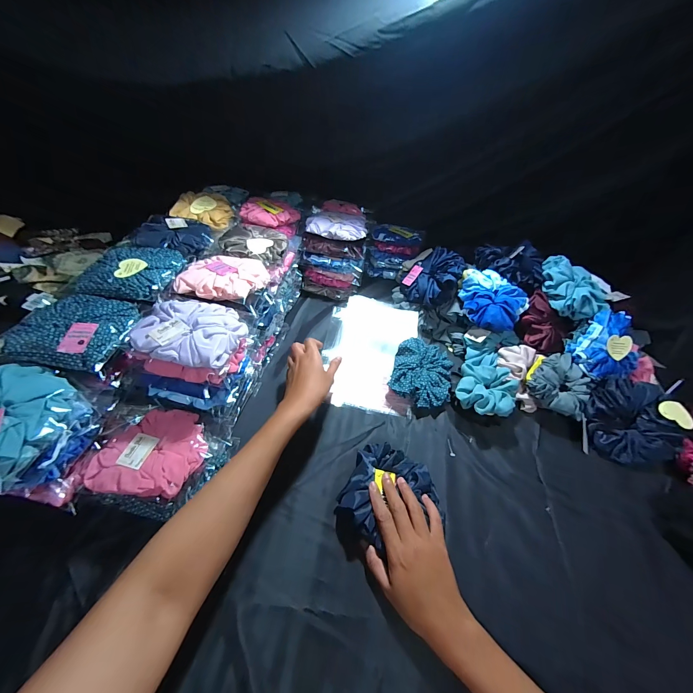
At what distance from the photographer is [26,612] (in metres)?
0.311

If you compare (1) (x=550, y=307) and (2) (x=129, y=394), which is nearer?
(2) (x=129, y=394)

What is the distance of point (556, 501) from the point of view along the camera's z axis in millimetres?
434

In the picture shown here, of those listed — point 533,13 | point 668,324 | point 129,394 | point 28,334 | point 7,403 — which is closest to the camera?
point 7,403

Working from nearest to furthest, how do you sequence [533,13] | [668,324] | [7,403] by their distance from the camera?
[7,403], [533,13], [668,324]

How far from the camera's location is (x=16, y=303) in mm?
620

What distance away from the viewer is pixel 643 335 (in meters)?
0.646

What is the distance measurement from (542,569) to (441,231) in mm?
738

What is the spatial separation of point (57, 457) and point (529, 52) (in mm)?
911

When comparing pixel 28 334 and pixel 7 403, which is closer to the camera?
pixel 7 403

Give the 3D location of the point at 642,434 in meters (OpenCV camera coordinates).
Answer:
(0.466, 0.138, 0.470)

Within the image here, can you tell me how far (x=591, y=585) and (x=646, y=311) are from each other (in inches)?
22.56

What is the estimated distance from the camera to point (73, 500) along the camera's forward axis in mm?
353

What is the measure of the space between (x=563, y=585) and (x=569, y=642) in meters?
0.056

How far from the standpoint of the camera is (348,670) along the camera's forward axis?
30.6 centimetres

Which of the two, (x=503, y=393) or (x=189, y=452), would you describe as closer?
(x=189, y=452)

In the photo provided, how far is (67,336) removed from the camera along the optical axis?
36.4 centimetres

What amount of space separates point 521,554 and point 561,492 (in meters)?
0.124

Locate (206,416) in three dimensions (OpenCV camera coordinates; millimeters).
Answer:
(-195, 97, 415)

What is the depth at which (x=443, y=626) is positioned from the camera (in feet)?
0.990

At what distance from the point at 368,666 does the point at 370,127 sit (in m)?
0.940

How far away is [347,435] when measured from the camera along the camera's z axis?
0.478 meters

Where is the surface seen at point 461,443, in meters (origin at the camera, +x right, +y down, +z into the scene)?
(0.184, 0.156, 0.479)
